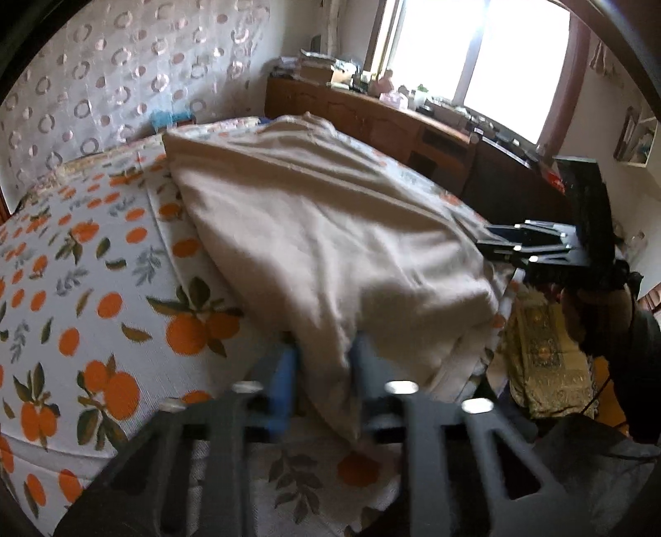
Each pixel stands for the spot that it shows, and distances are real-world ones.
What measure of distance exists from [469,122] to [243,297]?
1.593m

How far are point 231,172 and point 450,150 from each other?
1194 millimetres

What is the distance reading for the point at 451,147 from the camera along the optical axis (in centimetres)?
101.3

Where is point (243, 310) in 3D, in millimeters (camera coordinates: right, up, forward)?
(-46, -19, 142)

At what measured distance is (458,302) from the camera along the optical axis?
0.149 meters

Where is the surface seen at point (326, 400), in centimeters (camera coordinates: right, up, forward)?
(0.1, -5.3, 10.0)

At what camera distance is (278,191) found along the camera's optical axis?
200 mm

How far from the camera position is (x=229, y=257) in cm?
14.1

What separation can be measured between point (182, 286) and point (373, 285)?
0.116 m

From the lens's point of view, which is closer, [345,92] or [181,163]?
[181,163]

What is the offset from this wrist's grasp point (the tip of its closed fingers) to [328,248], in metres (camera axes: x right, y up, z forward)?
(0.003, 0.052, 0.023)

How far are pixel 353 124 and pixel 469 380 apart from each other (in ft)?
5.128

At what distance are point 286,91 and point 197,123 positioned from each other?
0.729 m

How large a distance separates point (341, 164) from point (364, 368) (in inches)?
8.36

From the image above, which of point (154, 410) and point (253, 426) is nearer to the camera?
point (253, 426)

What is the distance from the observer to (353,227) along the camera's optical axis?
7.08 inches

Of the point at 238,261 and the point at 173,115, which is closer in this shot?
the point at 238,261

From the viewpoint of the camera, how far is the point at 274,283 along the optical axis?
12.5 centimetres

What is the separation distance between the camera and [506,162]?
1.749 feet

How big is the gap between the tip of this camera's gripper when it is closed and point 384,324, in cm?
3.4

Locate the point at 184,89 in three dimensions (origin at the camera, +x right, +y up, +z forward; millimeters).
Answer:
(-1022, 1377, 1271)

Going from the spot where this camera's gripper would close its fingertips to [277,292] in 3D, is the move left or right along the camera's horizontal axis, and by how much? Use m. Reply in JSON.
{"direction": "left", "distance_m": 0.023}

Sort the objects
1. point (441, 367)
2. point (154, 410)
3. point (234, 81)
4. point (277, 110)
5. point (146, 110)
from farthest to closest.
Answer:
point (277, 110) > point (234, 81) > point (146, 110) > point (441, 367) > point (154, 410)

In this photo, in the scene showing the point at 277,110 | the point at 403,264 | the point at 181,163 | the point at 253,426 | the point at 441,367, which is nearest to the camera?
the point at 253,426

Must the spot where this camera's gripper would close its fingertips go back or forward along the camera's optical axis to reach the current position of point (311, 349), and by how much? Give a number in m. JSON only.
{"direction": "back", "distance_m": 0.026}

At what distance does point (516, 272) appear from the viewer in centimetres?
23.9

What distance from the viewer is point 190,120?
136.0cm
